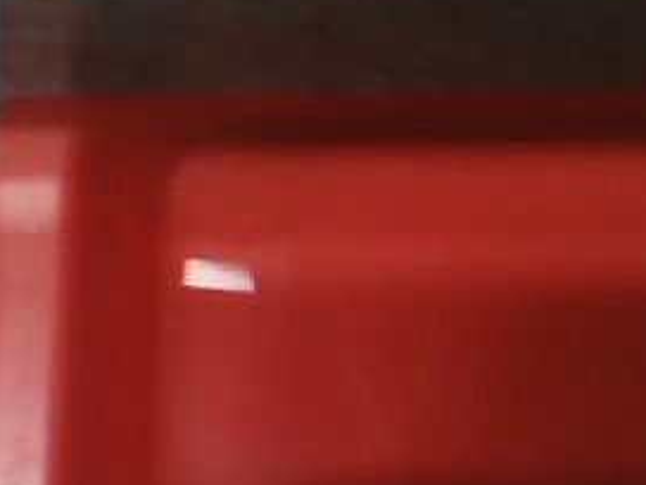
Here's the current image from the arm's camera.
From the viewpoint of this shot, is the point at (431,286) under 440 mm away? Yes
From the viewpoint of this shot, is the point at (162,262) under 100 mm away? No
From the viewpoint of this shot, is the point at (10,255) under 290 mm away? Yes
